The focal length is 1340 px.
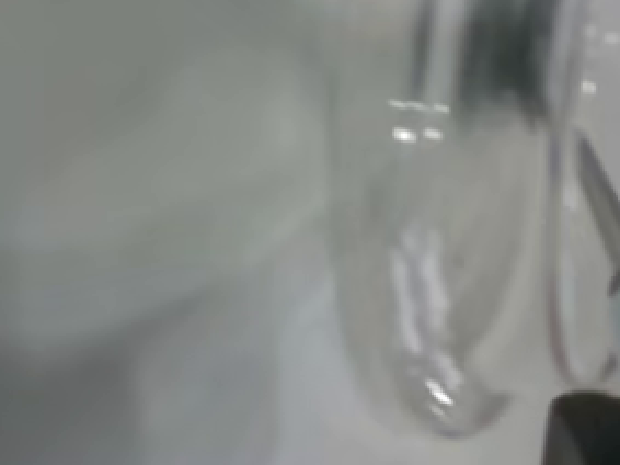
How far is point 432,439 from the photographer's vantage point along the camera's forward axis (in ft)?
0.705

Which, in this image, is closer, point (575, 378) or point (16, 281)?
point (16, 281)

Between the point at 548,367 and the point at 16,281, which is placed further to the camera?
the point at 548,367

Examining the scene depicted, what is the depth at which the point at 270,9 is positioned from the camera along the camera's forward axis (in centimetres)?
14.5

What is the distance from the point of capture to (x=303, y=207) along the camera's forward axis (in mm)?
159

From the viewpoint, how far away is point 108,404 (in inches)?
4.90

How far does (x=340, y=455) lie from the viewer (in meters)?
0.180

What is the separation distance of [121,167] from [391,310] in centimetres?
7.7

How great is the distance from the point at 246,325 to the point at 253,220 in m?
0.012

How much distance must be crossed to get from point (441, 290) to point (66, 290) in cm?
10.3

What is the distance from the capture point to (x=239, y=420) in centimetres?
15.1

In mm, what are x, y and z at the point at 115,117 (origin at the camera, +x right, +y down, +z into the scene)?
(-17, -10, 119)

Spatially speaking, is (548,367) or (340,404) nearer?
(340,404)

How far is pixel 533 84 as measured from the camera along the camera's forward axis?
0.793ft

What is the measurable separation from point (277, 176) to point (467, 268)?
7.6 centimetres

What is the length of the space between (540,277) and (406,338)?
0.070 metres

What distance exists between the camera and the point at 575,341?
29.4 cm

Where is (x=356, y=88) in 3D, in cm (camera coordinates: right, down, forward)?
(0.6, -1.8, 16.9)

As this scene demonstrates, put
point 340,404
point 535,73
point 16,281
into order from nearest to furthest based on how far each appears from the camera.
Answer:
point 16,281, point 340,404, point 535,73

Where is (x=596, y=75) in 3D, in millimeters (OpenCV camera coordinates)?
(59, -32, 282)

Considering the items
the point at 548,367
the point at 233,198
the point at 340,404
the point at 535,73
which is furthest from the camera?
the point at 548,367

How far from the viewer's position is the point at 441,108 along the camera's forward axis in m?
0.199
